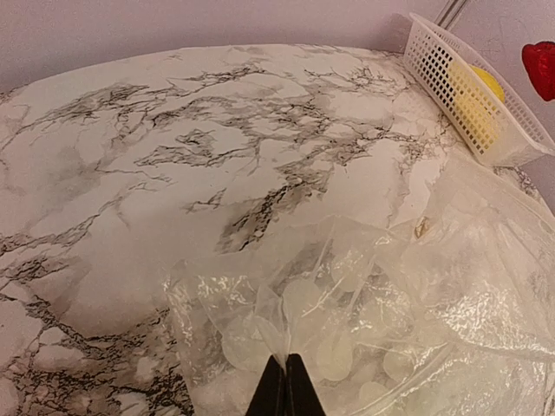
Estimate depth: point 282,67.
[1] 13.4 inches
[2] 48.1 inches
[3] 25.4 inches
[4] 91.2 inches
1

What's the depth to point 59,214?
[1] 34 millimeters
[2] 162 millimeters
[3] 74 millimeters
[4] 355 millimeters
2

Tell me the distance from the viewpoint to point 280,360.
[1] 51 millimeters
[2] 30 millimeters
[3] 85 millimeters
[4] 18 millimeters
3

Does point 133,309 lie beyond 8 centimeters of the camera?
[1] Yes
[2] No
1

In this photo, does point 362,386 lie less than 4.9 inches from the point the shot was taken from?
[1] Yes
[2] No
2

